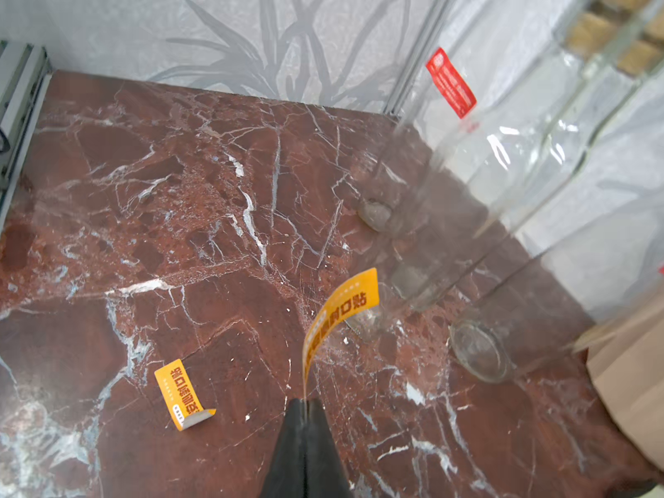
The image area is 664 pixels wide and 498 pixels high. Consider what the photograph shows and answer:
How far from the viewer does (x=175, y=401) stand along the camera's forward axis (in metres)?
0.198

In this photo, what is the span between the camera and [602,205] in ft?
1.559

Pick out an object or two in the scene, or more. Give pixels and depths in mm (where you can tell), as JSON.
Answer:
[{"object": "orange label", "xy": [340, 318]}, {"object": "table", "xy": [172, 194], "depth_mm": 318}]

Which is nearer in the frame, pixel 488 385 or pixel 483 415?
pixel 483 415

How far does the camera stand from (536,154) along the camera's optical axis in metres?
0.171

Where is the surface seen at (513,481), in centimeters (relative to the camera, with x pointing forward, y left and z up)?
(26.3, -15.7, -19.0)

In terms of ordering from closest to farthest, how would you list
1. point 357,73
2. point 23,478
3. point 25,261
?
1. point 23,478
2. point 25,261
3. point 357,73

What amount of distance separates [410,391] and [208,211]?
283 mm

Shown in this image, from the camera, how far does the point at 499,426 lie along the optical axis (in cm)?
29.1

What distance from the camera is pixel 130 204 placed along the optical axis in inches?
11.33

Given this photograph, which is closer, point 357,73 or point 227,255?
point 227,255

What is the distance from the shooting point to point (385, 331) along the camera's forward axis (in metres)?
0.310

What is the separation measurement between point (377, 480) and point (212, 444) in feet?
0.422

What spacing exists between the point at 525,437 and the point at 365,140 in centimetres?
49.5

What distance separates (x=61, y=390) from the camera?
0.175 meters

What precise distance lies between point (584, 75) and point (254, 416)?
27.8 centimetres

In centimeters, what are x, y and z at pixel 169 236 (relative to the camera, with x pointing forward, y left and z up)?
(28.2, 17.4, 1.3)

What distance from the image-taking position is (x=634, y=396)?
0.330 m
